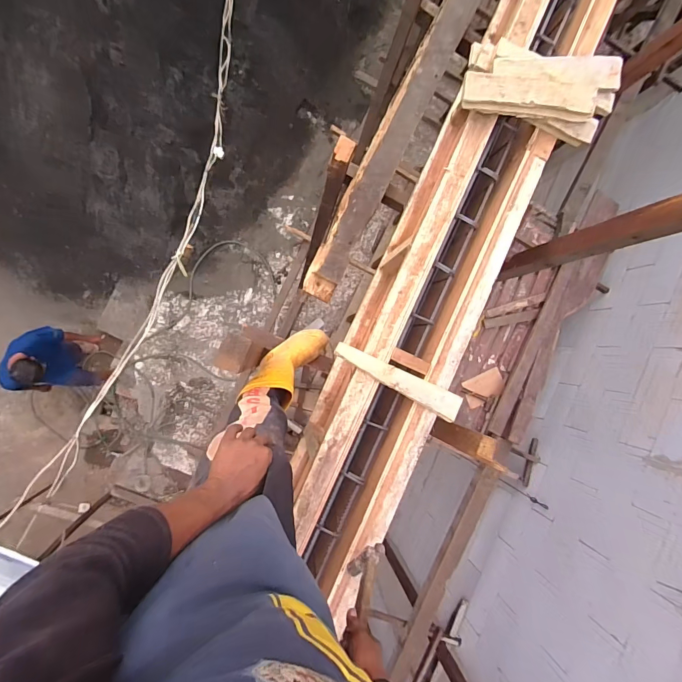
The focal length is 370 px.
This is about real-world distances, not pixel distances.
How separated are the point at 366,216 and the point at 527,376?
162.2cm

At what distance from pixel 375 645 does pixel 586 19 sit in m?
1.514

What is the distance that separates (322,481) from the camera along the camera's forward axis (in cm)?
86.7

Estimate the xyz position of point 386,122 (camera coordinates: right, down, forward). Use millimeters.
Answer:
(151, -729, 1233)

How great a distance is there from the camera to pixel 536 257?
1176mm

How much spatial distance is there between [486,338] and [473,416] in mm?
511

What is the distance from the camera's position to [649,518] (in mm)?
1661

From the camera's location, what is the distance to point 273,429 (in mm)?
764

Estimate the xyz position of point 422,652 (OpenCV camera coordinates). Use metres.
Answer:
(0.495, 1.898, 2.251)

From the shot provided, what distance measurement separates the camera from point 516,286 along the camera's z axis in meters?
2.427

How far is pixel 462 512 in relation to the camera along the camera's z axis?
2223 millimetres

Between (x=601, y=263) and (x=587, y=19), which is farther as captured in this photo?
(x=601, y=263)

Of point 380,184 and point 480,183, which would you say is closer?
point 480,183

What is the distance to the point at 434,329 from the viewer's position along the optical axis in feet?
3.167

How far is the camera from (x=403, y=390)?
34.56 inches

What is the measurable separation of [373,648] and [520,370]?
6.544ft

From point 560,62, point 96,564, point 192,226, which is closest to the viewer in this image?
point 96,564

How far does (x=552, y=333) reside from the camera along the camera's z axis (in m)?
2.340

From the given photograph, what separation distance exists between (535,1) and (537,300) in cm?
174.3

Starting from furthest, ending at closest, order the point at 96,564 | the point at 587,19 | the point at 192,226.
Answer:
1. the point at 192,226
2. the point at 587,19
3. the point at 96,564

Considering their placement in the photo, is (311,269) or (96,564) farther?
(311,269)

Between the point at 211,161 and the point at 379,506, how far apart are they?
8.252 ft

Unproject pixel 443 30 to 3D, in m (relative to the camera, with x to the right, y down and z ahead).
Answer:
(0.344, -1.040, 1.238)
